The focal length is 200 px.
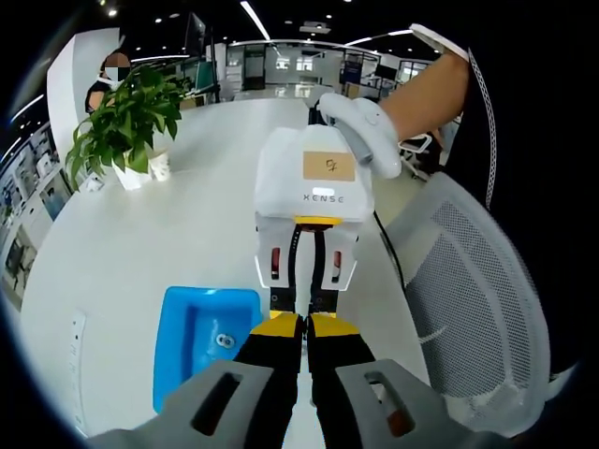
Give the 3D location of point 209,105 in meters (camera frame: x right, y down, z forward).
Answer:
(-0.748, -0.957, 1.231)

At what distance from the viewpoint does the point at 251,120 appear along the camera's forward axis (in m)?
0.837

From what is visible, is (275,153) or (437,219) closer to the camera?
(275,153)

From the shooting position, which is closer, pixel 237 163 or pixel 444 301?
pixel 444 301

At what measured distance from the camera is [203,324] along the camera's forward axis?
0.214 m

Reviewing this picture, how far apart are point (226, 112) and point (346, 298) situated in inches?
46.29

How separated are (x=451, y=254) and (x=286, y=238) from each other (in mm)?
257

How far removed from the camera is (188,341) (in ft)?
0.626

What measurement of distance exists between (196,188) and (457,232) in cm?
53.6

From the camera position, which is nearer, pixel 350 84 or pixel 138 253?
pixel 138 253

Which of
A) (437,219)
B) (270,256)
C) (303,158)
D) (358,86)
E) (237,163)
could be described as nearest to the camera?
(303,158)

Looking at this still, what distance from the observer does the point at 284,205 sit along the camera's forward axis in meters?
0.097

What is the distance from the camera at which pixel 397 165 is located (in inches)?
3.82

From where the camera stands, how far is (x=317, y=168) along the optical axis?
0.304ft

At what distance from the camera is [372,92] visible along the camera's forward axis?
3.869 m

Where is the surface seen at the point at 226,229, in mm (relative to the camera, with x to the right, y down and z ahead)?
(-137, 7, 337)

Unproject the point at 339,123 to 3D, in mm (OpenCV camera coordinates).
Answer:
(20, -58, 100)

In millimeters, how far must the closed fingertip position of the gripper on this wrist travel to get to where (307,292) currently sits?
154

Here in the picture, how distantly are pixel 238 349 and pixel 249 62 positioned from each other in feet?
21.170

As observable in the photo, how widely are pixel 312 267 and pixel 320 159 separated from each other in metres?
0.224

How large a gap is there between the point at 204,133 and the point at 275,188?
32.62 inches

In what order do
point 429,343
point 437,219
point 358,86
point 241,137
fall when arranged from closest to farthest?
point 429,343 → point 437,219 → point 241,137 → point 358,86

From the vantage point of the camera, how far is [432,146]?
5.667 feet

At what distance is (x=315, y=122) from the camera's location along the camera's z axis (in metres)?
0.125

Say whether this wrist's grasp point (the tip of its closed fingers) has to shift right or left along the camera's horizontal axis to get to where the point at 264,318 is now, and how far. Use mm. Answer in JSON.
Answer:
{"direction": "left", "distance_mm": 54}

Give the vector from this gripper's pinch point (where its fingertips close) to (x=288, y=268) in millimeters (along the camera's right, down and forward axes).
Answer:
(-15, -23, 43)

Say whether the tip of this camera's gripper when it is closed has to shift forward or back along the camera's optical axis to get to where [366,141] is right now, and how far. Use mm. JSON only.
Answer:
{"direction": "back", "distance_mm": 20}
